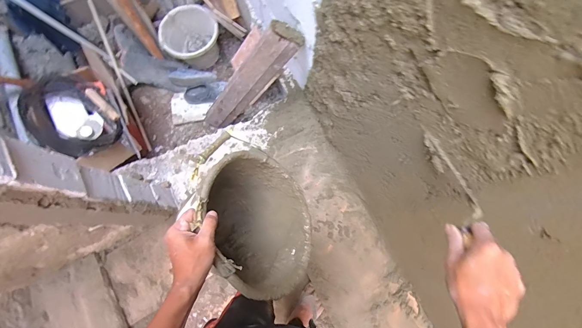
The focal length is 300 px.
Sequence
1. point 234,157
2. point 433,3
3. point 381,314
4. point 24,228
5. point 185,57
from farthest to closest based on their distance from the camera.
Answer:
point 185,57 > point 381,314 > point 24,228 > point 234,157 > point 433,3

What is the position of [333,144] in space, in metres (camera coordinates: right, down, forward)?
(0.176, -0.081, 1.255)

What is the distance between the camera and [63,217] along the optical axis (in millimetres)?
731

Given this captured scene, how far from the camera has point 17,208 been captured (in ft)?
1.888

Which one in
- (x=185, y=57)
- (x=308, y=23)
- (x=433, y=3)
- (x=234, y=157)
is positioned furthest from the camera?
(x=185, y=57)

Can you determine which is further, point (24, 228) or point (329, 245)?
point (329, 245)

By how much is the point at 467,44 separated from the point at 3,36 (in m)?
2.047

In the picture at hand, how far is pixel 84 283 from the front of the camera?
1.186 metres

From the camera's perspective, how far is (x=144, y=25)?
4.521 feet

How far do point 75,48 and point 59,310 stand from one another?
1.232 m

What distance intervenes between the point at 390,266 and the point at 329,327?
1.136 ft

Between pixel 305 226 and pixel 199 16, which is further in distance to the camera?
pixel 199 16

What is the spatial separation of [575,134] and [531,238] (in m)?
0.208

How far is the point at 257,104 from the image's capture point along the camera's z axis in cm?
160.2

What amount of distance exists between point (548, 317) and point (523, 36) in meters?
0.491

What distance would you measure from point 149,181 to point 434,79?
1.181 meters

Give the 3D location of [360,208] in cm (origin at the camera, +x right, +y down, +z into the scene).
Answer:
(29.4, 18.9, 128.0)

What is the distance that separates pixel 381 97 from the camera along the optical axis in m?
0.711

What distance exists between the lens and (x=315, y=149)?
4.302 ft

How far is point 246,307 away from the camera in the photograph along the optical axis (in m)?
0.702

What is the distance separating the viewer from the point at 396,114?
68.2 centimetres

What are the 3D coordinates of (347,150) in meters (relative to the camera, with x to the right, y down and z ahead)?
(0.210, -0.052, 1.124)

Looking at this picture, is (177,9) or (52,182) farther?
(177,9)
